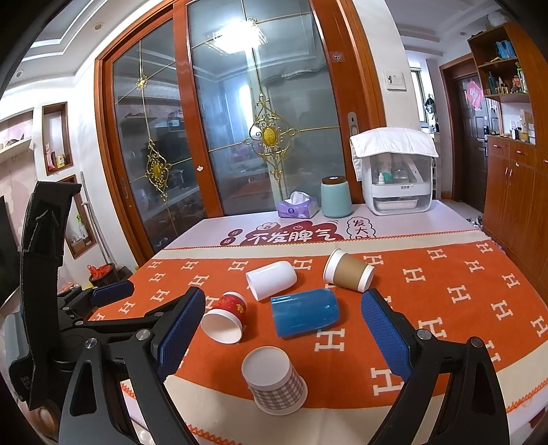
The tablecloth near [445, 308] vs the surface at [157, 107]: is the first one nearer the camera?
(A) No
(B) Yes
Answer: B
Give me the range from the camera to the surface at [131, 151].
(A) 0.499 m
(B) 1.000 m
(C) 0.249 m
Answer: B
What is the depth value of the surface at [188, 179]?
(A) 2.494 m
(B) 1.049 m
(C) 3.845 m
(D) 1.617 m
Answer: B
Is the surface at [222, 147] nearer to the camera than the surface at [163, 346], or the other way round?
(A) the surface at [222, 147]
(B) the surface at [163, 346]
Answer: B
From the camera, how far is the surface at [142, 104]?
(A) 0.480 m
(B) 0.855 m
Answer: B
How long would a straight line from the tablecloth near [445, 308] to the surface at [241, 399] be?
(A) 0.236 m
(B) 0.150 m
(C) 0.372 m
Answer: C
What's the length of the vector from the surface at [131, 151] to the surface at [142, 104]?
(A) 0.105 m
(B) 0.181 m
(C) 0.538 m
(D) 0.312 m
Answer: D
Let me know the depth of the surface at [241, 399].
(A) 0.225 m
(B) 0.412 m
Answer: A
